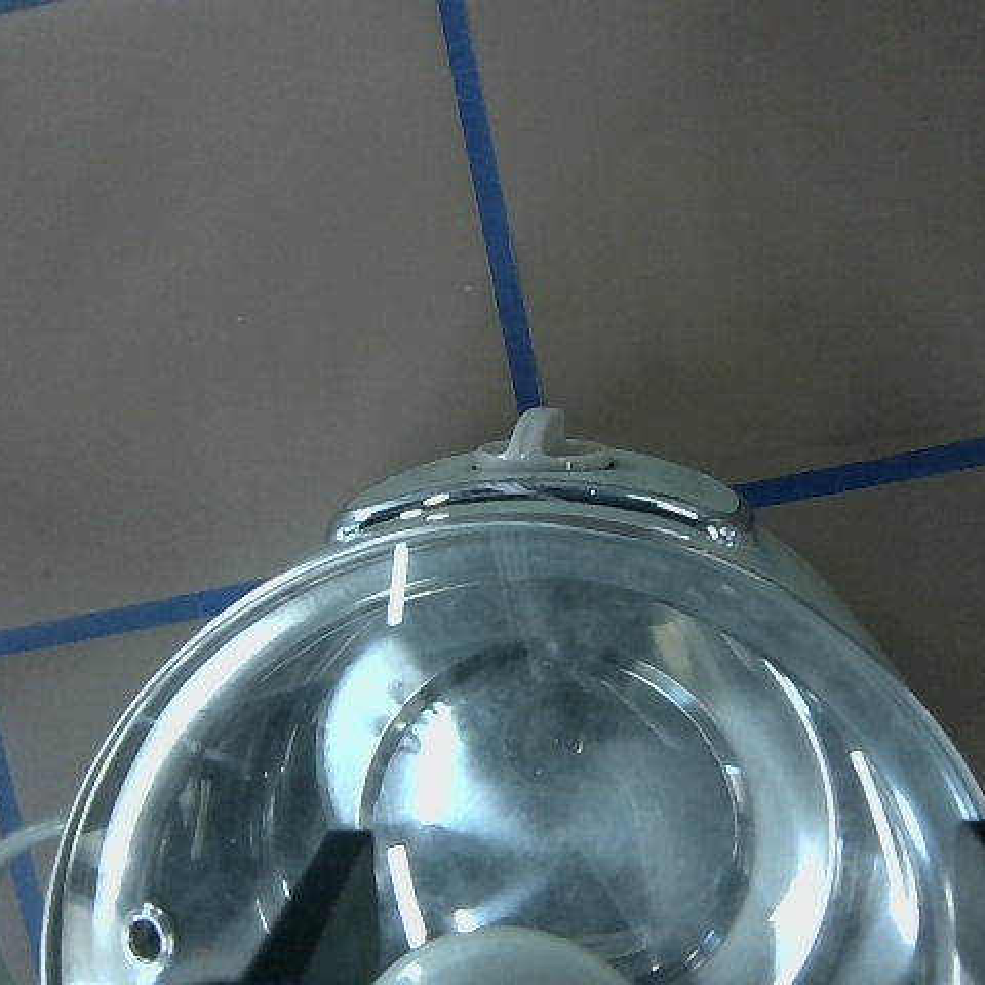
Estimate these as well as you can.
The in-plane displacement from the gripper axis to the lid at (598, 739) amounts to 9 millimetres left and 34 millimetres down.
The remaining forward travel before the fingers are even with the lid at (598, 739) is 142 millimetres.
